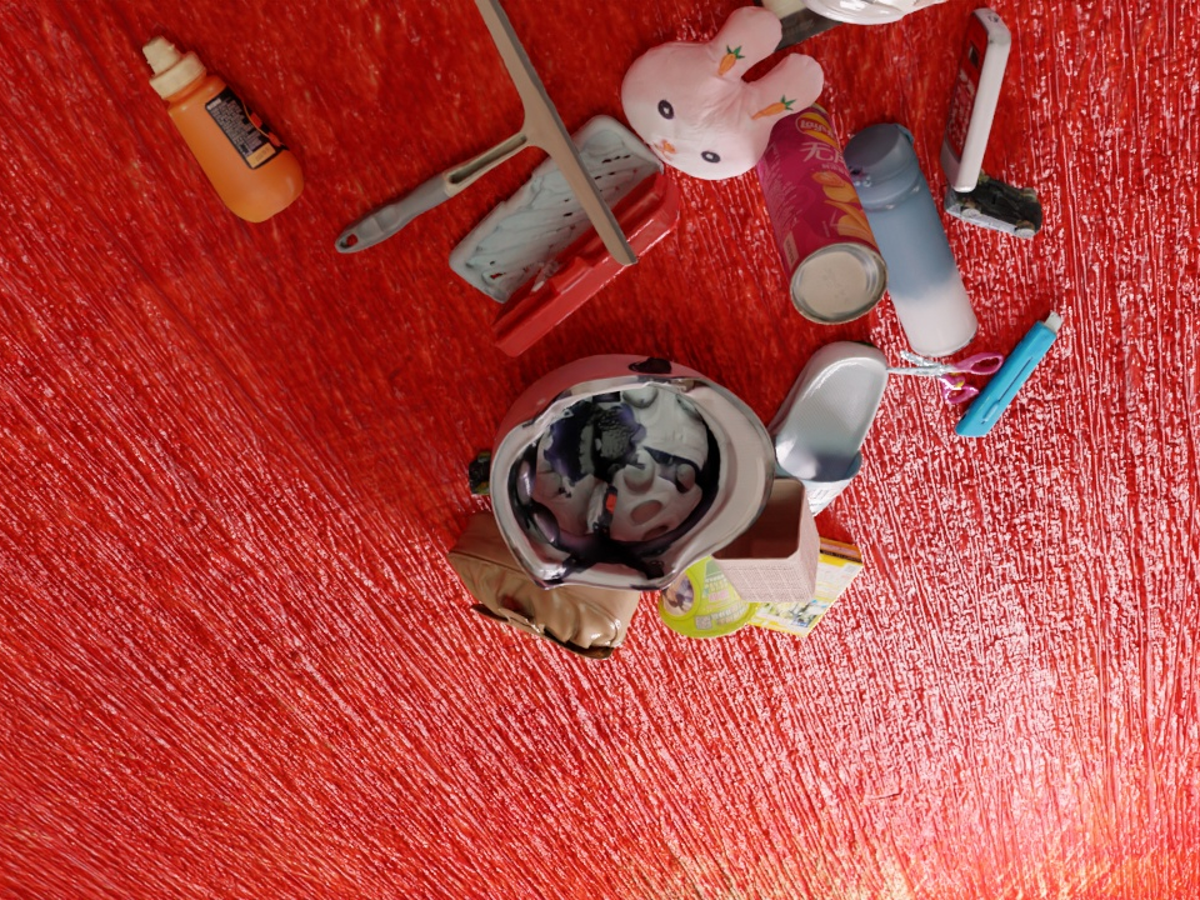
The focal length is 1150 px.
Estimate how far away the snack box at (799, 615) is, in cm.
131.7
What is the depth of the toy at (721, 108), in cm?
86.6
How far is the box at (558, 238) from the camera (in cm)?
95.1
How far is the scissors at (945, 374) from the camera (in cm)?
109.4
